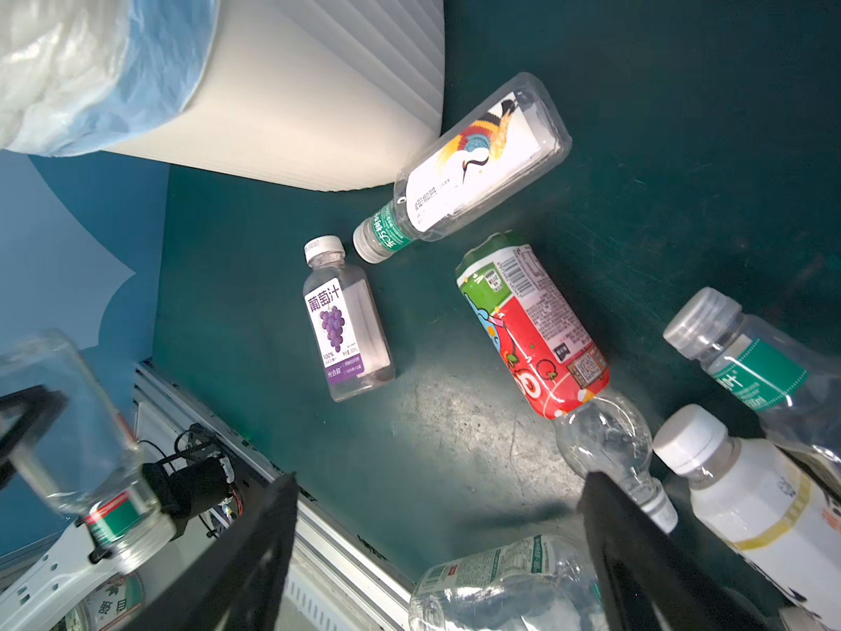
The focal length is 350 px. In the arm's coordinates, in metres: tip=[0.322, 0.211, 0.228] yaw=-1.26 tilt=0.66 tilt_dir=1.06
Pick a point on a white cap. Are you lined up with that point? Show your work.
White cap: at (692, 432)
Spot straight below the gripper: (543, 384)
Gap right in the image ≈ 0.084 m
Gap up in the image ≈ -0.021 m
Image right, in the arm's axes = (cos(yaw), sin(yaw)) = (cos(-1.26), sin(-1.26)) = (0.306, -0.952)
Image up, in the arm's axes = (-sin(yaw), cos(yaw)) = (0.952, 0.306)
Move = gap right × image right + gap up × image up = 0.084 × (0.306, -0.952) + (-0.021) × (0.952, 0.306) = (0.006, -0.086) m
Target = tip + move = (0.322, 0.211) + (0.006, -0.086) = (0.328, 0.125) m
Length of the move = √(0.006² + (-0.086)²) = 0.086 m
Lined up (within 0.02 m)? 0.086 ≥ 0.02, so no
